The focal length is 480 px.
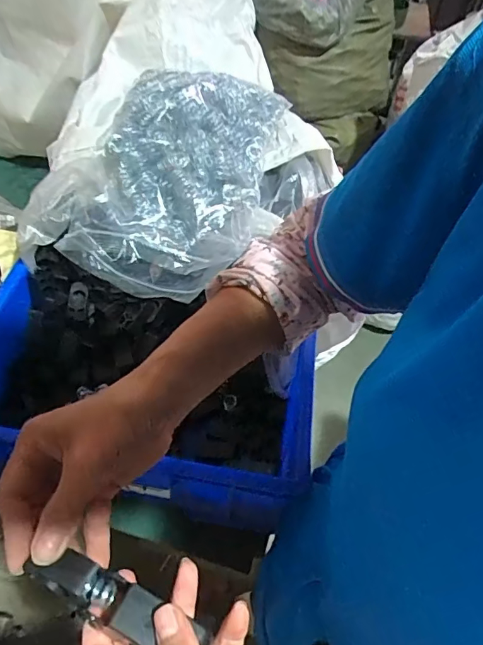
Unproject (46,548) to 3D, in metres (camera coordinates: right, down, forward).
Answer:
(-0.111, 0.128, 0.270)

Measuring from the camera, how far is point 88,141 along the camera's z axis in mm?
496

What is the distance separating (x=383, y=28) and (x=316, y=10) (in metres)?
0.246

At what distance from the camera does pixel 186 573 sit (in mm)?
299

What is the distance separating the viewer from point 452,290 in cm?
21.3

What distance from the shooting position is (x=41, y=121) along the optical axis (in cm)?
63.1

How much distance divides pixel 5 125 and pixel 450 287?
65.6cm

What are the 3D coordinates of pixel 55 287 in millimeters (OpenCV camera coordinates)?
(-201, -38, 514)

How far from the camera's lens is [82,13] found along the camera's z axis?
55.1 cm

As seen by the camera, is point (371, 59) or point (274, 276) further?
point (371, 59)

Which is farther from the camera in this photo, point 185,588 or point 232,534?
point 232,534

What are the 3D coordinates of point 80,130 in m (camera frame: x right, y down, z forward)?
(-0.168, -0.200, 0.495)

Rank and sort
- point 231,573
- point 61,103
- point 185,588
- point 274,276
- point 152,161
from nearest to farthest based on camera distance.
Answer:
1. point 185,588
2. point 274,276
3. point 152,161
4. point 231,573
5. point 61,103

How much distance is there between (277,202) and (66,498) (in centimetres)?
35.7

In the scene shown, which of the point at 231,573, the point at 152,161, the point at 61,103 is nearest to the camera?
the point at 152,161

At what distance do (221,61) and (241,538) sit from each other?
1.811 ft

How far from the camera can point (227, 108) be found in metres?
0.464

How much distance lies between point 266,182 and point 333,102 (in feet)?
3.698

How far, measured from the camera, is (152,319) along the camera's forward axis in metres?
0.524

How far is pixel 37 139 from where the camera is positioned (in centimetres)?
67.6

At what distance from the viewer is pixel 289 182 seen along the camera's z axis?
51.2 centimetres

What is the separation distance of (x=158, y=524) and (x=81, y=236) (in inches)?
11.87

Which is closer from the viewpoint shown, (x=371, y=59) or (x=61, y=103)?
(x=61, y=103)
